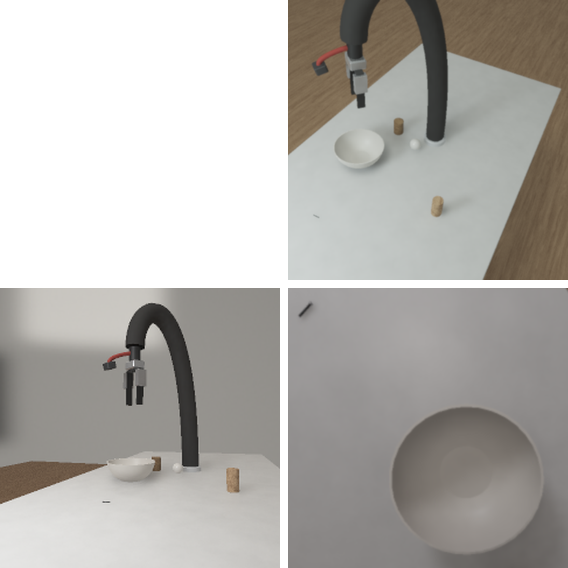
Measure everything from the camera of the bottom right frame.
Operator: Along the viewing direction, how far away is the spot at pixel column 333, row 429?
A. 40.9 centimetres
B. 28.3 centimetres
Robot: A. 40.9 centimetres
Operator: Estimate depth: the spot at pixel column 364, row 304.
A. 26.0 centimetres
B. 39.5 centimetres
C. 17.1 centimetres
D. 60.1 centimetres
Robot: B. 39.5 centimetres
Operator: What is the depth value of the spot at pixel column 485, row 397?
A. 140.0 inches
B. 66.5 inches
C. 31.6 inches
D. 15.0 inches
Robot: D. 15.0 inches
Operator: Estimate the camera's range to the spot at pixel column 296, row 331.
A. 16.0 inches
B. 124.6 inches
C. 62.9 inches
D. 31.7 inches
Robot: A. 16.0 inches
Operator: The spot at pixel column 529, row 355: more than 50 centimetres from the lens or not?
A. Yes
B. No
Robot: B. No
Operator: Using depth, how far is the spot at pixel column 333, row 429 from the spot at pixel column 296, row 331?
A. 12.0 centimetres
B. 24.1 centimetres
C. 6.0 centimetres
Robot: A. 12.0 centimetres
